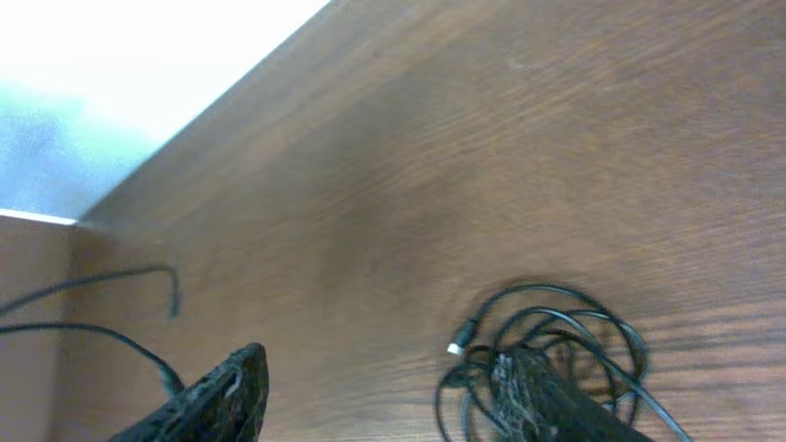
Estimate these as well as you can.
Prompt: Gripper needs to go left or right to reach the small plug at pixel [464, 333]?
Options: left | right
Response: right

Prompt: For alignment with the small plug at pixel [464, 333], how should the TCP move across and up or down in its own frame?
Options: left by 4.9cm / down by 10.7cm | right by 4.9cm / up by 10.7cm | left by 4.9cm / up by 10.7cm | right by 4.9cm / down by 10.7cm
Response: right by 4.9cm / down by 10.7cm

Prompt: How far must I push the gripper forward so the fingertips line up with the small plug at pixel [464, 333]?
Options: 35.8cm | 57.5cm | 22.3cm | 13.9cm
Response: 13.9cm

